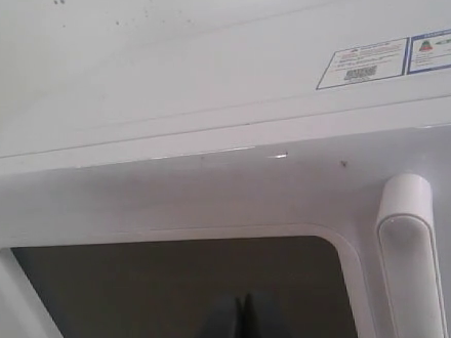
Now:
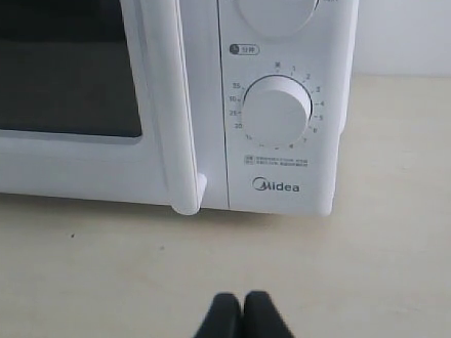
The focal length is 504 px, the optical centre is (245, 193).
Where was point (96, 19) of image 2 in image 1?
[317, 289]
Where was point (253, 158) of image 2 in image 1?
out of view
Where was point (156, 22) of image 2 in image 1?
[412, 325]
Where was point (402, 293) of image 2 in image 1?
out of view
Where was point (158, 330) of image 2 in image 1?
out of view
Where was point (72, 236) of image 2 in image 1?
out of view
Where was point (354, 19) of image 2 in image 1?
out of view
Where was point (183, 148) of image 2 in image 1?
out of view
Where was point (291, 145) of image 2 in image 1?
out of view
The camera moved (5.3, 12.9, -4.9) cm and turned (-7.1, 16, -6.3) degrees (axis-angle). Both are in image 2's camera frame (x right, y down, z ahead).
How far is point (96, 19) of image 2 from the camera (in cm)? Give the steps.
Same point in image 1: (317, 289)
Lens distortion: small
Corrected for the turn = (317, 289) rotated by (7.1, -16, 6.3) degrees = (168, 225)
Shift in y = 225 − 19 = 206 px
Pixels from centre = 225 − 193 = 32 px
Depth = (focal length × move down − pixels from centre × move ahead) / shift = (504 × 12.9 − 32 × (-4.9)) / 206 = (6501.6 − (-156.8)) / 206 = 6658.4 / 206 = 32.3 cm
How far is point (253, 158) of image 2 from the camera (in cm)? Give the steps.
Same point in image 1: out of view, so can't triangulate
Depth ≈ 36.3 cm
